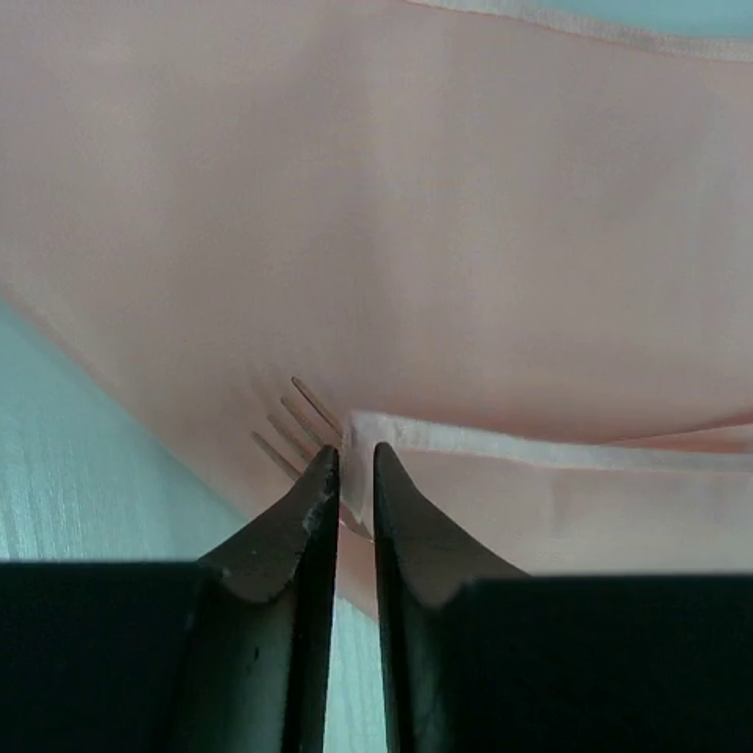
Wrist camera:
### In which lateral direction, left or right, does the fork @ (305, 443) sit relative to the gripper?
left

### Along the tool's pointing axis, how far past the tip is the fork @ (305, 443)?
approx. 2.7 centimetres

